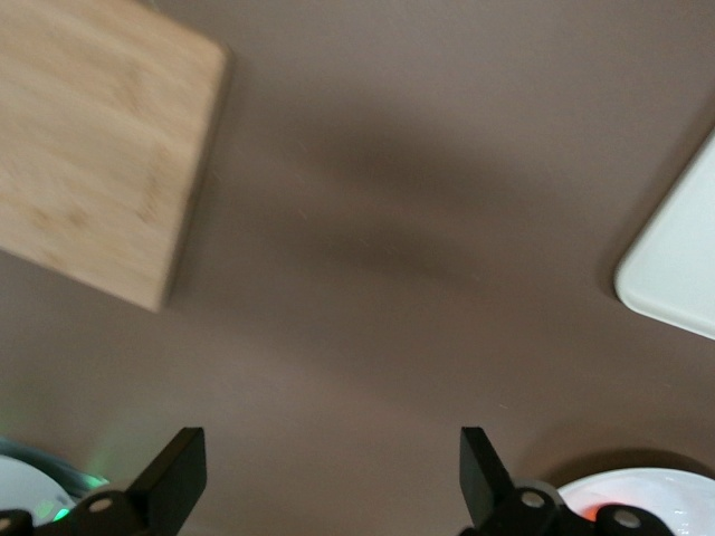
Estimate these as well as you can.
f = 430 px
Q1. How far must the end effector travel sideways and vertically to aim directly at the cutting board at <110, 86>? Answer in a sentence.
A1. To center the cutting board at <110, 86> on the tool axis, the gripper moves 17.1 cm to the left and 18.3 cm up.

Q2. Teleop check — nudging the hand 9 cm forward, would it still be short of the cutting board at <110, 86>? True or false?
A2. True

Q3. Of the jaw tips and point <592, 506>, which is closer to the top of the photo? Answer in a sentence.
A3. The jaw tips are closer to the top edge than point <592, 506>.

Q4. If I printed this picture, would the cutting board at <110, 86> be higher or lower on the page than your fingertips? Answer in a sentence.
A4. The cutting board at <110, 86> is higher in the picture.

